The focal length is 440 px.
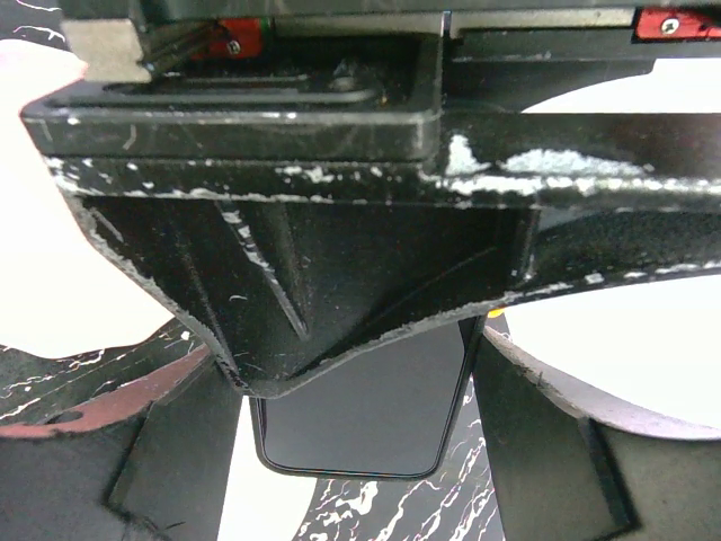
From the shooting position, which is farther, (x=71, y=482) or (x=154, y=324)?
(x=154, y=324)

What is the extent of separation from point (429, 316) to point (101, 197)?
0.170 ft

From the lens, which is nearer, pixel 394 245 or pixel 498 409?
pixel 394 245

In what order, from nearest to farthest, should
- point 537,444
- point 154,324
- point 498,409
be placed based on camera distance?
point 537,444 → point 498,409 → point 154,324

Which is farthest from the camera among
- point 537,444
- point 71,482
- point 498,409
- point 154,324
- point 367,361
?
point 154,324

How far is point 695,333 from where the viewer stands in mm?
523

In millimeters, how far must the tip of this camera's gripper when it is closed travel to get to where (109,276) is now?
230

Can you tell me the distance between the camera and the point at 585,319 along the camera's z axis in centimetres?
60.8

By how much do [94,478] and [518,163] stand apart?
0.231 feet

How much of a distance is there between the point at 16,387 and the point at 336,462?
8.82 inches

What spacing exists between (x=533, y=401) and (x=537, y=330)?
0.620 metres

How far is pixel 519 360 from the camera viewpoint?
4.19 inches

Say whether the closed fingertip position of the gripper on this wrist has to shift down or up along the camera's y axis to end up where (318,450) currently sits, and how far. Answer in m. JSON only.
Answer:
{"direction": "down", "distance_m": 0.048}

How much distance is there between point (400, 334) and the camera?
81 mm

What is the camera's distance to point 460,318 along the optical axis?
7.0 centimetres

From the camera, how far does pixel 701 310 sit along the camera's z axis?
0.510m

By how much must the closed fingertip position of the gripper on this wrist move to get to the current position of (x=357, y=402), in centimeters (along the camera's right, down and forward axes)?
(-0.1, 2.5, 0.5)

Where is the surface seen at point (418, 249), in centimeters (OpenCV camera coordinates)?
(0.8, -0.4, 7.0)

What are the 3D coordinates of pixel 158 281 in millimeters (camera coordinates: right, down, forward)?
(-36, 1, 76)

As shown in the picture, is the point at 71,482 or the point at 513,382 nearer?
the point at 71,482

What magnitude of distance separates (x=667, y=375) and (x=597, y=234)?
25.16 inches

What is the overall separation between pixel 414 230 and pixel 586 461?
0.046 m

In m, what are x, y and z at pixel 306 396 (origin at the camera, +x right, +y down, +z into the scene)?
(-0.020, 0.042, 0.152)

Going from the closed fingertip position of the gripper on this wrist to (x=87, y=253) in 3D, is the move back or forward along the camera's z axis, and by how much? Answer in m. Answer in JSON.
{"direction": "forward", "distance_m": 0.142}

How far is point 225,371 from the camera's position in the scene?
4.40 inches

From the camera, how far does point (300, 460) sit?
17.5 cm

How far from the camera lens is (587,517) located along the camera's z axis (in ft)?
0.233
